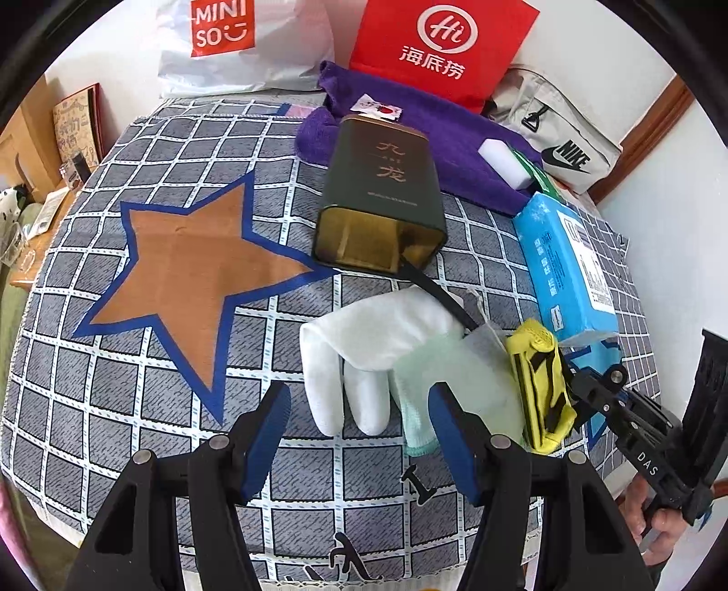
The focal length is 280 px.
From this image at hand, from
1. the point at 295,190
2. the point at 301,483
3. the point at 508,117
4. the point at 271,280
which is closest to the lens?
the point at 301,483

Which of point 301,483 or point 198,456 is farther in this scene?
point 301,483

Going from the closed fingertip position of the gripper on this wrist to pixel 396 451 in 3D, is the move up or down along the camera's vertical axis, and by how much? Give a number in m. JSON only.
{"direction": "down", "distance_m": 0.050}

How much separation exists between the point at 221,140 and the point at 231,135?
0.048 ft

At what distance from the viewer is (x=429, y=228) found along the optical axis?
0.156 metres

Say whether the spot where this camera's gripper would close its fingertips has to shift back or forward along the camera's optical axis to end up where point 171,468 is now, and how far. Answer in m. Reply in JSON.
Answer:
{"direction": "back", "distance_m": 0.068}

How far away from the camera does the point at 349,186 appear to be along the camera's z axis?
5.96 inches

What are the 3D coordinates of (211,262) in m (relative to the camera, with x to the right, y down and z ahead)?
(-0.103, -0.037, 0.174)

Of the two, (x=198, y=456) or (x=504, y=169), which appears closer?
(x=198, y=456)

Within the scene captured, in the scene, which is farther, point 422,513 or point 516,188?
point 516,188

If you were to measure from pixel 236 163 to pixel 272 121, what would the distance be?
0.089 m

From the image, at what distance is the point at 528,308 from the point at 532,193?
0.647 feet

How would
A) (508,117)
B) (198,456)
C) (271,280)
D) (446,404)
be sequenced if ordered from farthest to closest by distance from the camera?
(508,117) > (271,280) > (446,404) > (198,456)

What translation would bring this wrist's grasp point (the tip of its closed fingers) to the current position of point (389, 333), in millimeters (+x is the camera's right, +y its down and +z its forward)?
(18, -24, 31)

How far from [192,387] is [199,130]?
10.77 inches

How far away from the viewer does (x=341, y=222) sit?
0.156 metres

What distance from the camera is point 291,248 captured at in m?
0.194

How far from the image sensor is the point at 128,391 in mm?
127

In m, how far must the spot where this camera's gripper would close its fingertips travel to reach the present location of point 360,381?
0.021

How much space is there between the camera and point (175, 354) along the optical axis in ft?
0.478

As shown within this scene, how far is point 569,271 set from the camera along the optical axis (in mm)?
202

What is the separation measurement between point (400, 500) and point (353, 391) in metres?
0.079

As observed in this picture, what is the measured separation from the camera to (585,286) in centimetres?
19.6

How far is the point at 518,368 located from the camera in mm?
172

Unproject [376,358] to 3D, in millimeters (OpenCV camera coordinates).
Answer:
(9, 23, 148)

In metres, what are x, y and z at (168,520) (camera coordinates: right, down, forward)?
(-0.054, 0.058, 0.049)

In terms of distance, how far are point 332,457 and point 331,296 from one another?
0.344 ft
